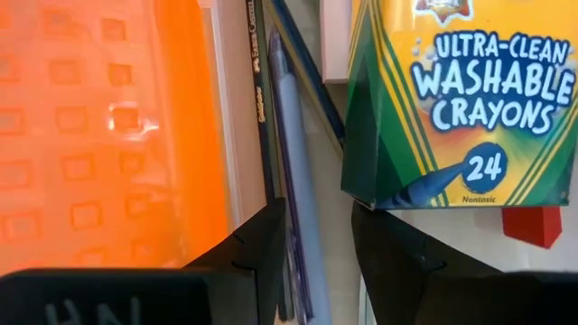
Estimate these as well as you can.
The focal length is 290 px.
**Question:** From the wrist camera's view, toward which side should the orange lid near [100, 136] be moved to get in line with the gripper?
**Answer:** right

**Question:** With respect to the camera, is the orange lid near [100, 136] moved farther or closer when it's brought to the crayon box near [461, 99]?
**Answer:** closer

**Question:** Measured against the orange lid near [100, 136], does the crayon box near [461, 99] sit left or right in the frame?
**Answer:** right

